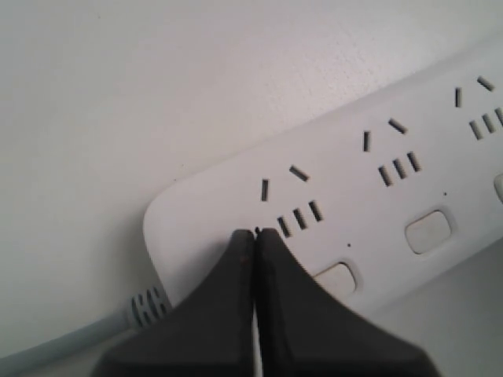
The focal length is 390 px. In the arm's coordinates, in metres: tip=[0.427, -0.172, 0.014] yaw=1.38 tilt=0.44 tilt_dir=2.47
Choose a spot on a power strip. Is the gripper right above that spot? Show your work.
Power strip: pixel (378, 192)
Spot straight below the gripper: (234, 252)
Gap right in the picture: about 0.048 m
Gap up in the picture: about 0.025 m
Picture right, in the arm's axes = (cos(yaw), sin(yaw)) = (cos(1.38), sin(1.38)) = (0.190, 0.982)
Picture up, in the arm's axes = (-sin(yaw), cos(yaw)) = (-0.982, 0.190)
Move = gap right * picture right + gap up * picture up = 0.048 * (0.190, 0.982) + 0.025 * (-0.982, 0.190) = (-0.015, 0.052) m
New position = tip + move = (0.427, -0.172) + (-0.015, 0.052) = (0.412, -0.120) m
Distance to move = sqrt((-0.015)^2 + 0.052^2) = 0.054 m
Lined up (within 0.02 m)? 0.054 >= 0.02, so no
